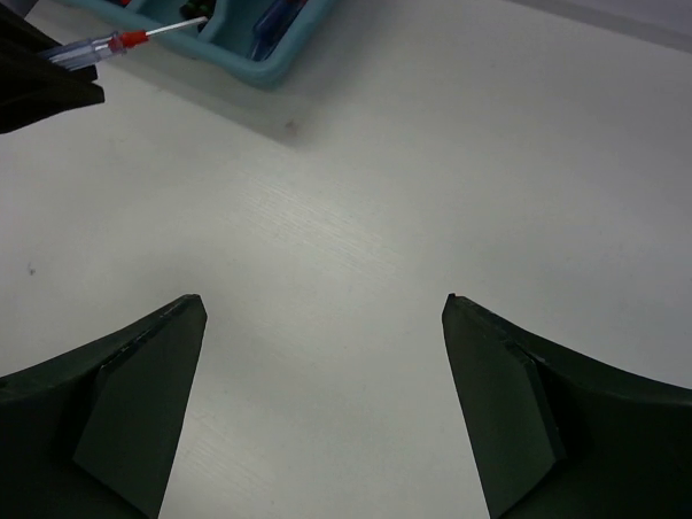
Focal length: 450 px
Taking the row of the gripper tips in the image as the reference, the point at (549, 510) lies below it.
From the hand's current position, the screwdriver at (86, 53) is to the left.
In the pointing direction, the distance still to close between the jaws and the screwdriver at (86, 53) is 20 centimeters.
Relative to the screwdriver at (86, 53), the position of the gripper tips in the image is lower.
